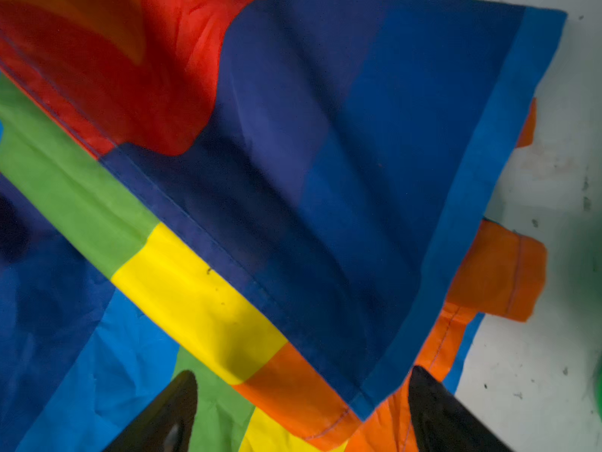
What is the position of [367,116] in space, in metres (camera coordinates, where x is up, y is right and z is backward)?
(0.054, 0.035, -0.138)

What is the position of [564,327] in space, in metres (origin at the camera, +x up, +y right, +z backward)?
(-0.060, 0.167, -0.163)

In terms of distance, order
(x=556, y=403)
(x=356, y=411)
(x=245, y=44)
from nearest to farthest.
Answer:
1. (x=356, y=411)
2. (x=245, y=44)
3. (x=556, y=403)

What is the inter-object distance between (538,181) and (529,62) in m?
0.070

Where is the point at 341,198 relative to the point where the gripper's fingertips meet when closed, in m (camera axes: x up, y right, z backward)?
(0.065, 0.023, -0.035)

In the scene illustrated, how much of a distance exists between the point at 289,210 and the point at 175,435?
0.089m

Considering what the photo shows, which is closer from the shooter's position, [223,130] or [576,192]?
[223,130]

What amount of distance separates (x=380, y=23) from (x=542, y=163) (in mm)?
134

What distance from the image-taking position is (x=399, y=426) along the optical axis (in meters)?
0.167

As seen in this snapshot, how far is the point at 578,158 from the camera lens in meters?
0.168

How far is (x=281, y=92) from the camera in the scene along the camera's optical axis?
12.9 centimetres

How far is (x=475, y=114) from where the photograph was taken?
0.458 feet

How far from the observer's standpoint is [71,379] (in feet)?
0.532

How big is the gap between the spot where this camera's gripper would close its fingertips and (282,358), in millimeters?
14

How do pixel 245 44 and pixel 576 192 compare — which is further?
pixel 576 192

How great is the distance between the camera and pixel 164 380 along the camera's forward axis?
16.9 cm

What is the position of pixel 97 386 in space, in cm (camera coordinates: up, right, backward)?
(-10.1, -13.7, -16.4)

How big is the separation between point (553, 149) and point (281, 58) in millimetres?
181

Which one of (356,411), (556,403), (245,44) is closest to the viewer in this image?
(356,411)

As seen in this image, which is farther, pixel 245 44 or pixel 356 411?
pixel 245 44

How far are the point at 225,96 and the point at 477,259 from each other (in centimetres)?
14.7

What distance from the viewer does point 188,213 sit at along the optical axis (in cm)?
10.1

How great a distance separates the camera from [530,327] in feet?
0.541

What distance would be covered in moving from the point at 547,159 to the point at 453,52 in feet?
0.309

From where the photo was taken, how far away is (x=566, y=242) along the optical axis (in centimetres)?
16.6

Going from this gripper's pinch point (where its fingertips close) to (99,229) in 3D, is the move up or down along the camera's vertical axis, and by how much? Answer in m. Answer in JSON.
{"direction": "up", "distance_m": 0.051}

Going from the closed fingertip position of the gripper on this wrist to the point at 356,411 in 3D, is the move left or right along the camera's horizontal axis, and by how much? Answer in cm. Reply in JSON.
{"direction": "right", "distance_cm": 2.6}
